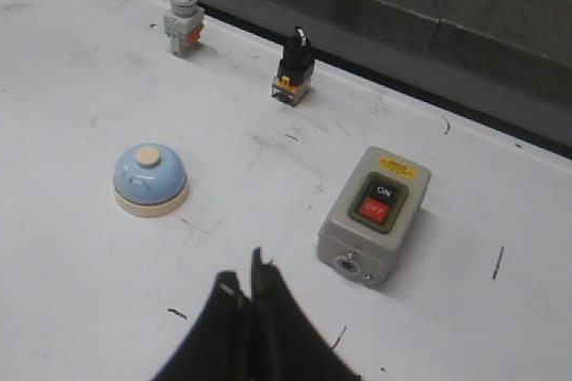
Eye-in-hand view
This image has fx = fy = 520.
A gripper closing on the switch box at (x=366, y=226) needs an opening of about 55 millimetres.
